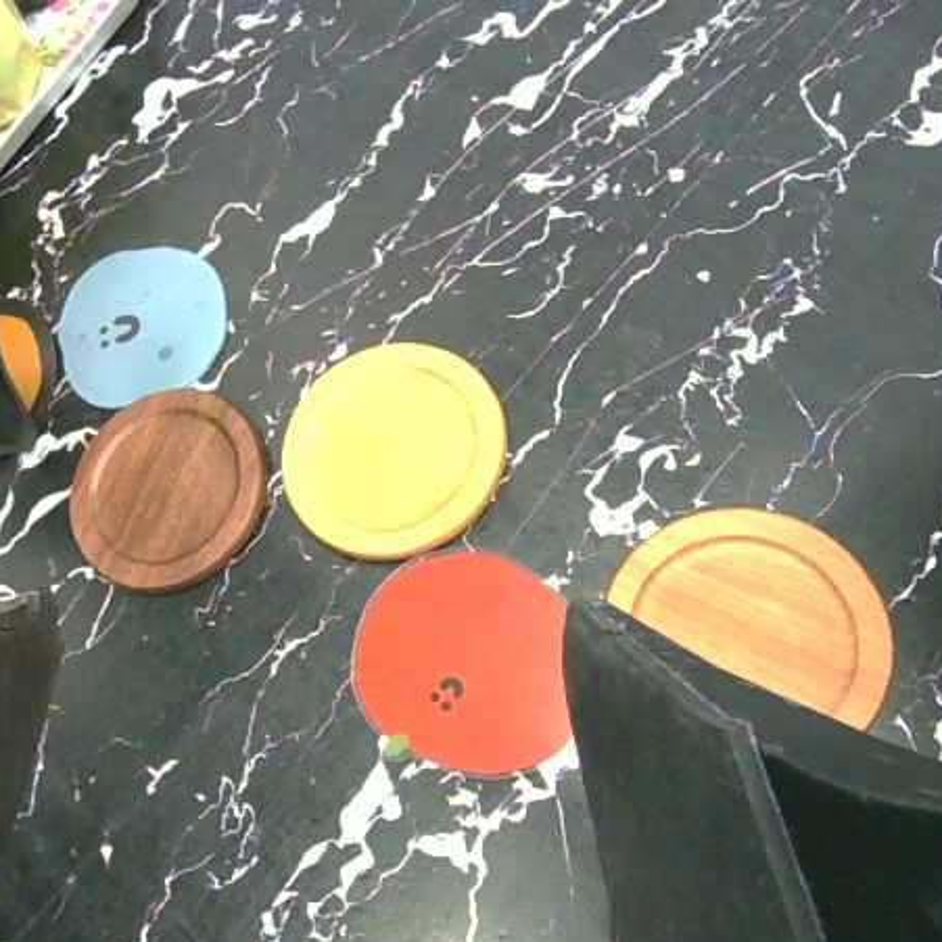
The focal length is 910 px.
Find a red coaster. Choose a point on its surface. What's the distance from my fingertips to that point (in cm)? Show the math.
Where the fingertips would meet: pixel (302, 618), depth ≈ 14.9 cm
Red coaster: pixel (462, 621), depth ≈ 32.8 cm
Ahead = object depth - fingertip depth = 32.8 - 14.9 = 17.9 cm
Right of the fingertips ≈ 4.8 cm
Down from the fingertips ≈ 2.2 cm
Distance = √(ahead² + right² + down²) = √(17.9² + 4.8² + 2.2²) = 18.7 cm
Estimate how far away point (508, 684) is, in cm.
31.6
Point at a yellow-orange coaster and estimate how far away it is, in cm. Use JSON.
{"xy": [738, 583], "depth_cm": 30.1}
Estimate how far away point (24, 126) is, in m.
0.473
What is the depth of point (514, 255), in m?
0.373
